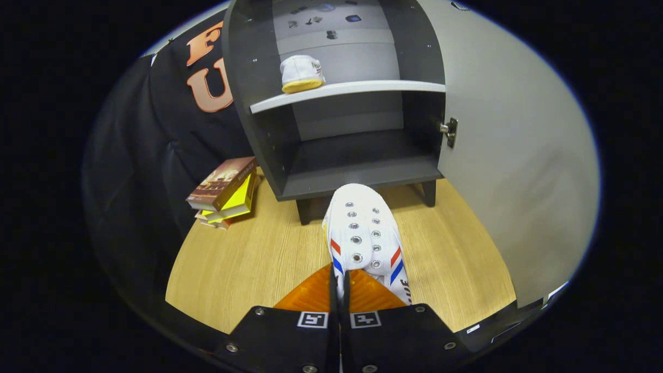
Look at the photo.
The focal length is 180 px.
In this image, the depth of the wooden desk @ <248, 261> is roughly thirty-five centimetres.
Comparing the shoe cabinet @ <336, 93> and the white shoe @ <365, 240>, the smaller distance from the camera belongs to the white shoe.
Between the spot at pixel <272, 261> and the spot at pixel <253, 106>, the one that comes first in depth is the spot at pixel <253, 106>.
